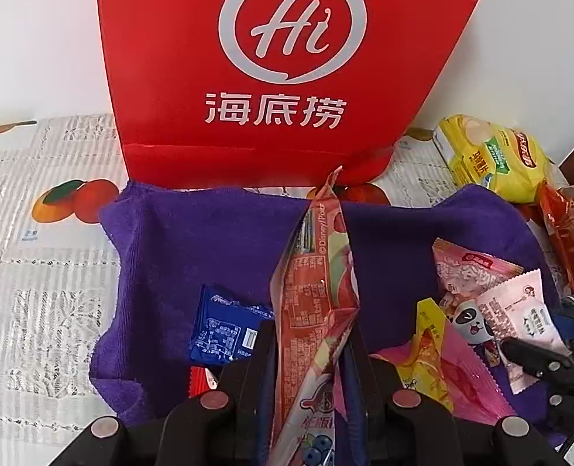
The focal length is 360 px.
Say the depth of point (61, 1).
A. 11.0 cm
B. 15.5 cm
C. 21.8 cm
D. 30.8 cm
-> C
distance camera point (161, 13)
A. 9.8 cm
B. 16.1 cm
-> B
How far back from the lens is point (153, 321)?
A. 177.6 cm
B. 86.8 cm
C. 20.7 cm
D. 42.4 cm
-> C
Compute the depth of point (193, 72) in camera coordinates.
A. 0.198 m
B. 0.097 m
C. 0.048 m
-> A
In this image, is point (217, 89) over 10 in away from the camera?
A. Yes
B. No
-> B
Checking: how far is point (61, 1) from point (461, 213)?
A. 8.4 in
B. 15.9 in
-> B
